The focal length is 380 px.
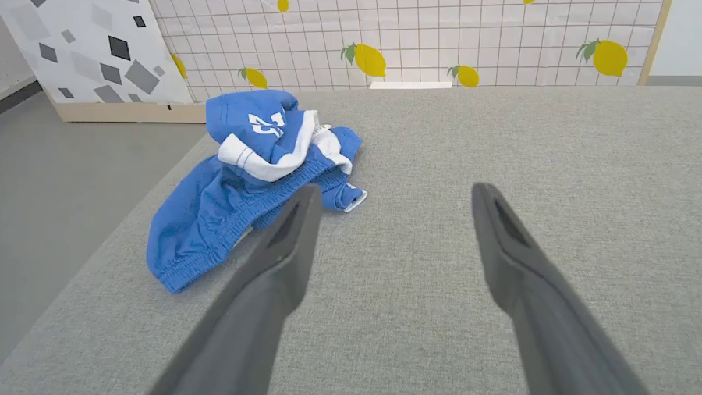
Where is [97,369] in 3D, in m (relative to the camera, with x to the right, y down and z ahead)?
(-0.165, 0.113, 0.265)

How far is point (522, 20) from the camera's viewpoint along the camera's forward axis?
822 millimetres

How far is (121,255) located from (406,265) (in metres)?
0.246

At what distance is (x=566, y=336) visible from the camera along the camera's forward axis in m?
0.062

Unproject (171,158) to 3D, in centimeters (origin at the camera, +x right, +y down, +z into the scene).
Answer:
(-51.9, -11.8, 113.6)

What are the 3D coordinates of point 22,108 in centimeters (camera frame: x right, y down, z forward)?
(-134.8, -36.7, 159.6)

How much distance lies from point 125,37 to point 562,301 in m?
1.315

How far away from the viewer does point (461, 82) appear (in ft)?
3.133

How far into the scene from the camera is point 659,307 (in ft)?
0.716

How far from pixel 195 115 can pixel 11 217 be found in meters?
0.544

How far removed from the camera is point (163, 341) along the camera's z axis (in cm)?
26.9

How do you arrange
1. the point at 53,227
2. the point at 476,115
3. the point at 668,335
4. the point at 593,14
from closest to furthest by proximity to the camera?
the point at 668,335, the point at 476,115, the point at 593,14, the point at 53,227

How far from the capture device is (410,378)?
0.222 metres

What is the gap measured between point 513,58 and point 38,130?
1622 millimetres

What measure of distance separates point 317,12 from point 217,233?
0.797m

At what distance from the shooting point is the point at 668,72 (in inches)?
38.34

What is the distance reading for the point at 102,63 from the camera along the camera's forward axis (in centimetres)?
117.0

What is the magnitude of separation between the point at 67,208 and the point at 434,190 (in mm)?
1081

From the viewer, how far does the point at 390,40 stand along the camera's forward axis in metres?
0.925

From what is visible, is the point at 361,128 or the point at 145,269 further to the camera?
the point at 361,128

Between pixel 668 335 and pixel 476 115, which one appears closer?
pixel 668 335

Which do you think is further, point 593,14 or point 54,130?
point 54,130

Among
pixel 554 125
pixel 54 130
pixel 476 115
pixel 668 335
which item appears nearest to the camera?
pixel 668 335
